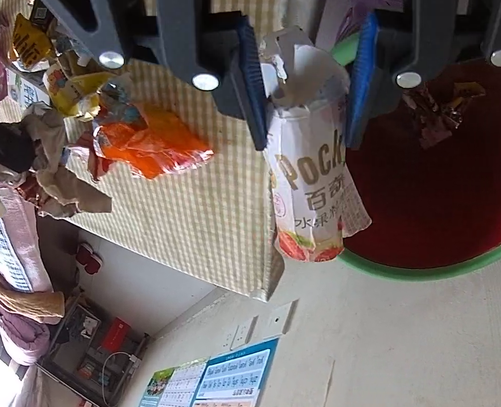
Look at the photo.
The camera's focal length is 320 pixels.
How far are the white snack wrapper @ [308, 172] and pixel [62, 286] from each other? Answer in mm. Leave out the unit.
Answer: 2212
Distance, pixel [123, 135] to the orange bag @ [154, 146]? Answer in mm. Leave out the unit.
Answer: 34
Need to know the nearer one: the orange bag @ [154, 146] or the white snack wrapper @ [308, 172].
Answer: white snack wrapper
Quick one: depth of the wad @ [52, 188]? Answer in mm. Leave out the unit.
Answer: 155
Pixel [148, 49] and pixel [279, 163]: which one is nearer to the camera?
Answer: pixel [148, 49]
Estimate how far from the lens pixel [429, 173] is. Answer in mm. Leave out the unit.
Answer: 368
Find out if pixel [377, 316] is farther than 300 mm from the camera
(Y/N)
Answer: Y
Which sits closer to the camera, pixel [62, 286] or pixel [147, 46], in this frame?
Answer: pixel [147, 46]
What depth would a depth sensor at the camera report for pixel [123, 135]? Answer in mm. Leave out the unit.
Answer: 260
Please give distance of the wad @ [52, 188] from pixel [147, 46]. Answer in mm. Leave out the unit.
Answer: 121
